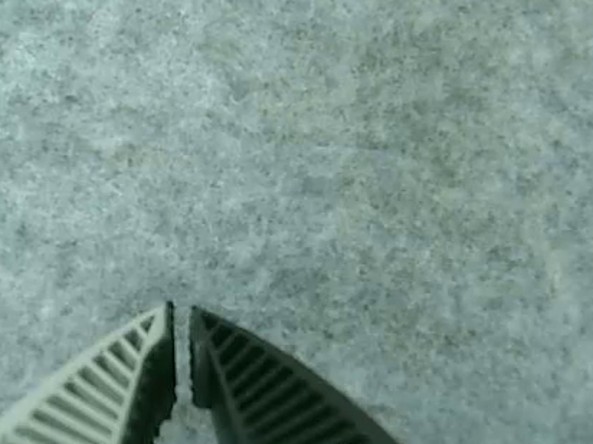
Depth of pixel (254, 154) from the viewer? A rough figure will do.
about 156 millimeters
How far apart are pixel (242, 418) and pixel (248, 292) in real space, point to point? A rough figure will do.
about 57 millimeters
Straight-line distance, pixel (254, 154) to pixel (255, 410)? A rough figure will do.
about 73 millimeters
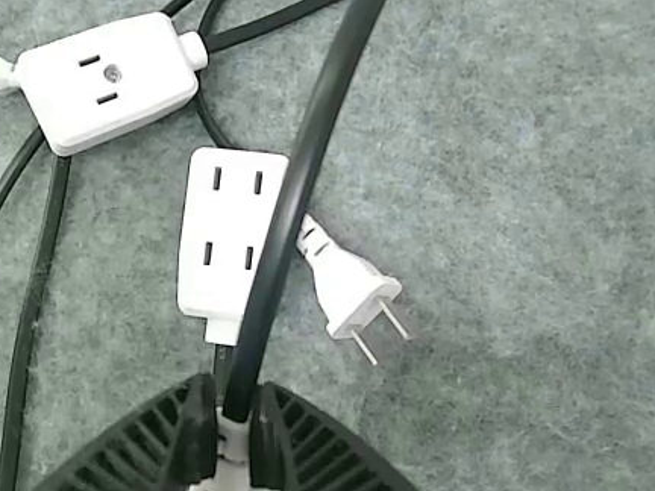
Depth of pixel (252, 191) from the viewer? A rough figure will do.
about 198 millimeters
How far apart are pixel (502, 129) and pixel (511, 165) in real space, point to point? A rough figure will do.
about 13 millimeters
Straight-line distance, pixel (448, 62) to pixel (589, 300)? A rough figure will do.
about 92 millimeters
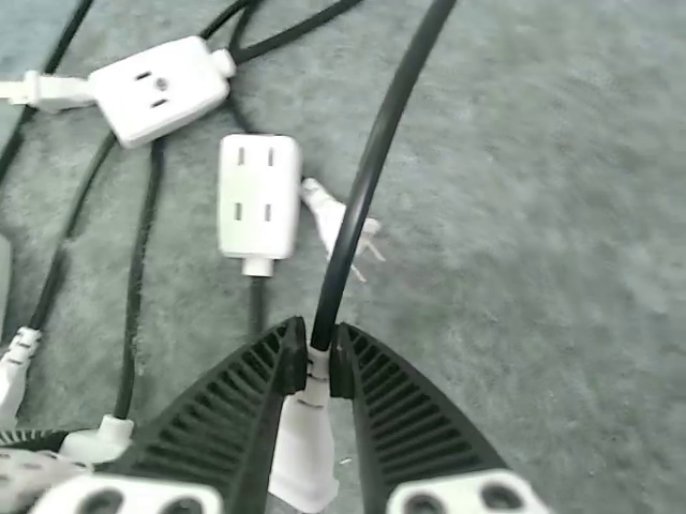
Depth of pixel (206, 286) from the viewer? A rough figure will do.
about 209 millimeters
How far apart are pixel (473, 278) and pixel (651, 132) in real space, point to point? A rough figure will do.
about 106 millimeters
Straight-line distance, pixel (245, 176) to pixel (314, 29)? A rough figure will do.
about 91 millimeters
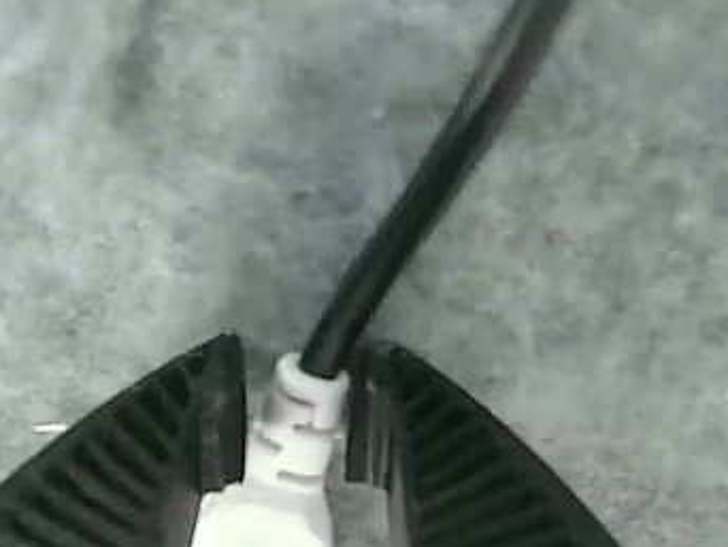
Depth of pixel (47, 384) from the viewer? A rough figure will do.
about 125 millimeters
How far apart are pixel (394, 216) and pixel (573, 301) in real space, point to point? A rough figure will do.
about 25 millimeters
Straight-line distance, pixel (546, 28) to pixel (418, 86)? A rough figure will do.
about 15 millimeters
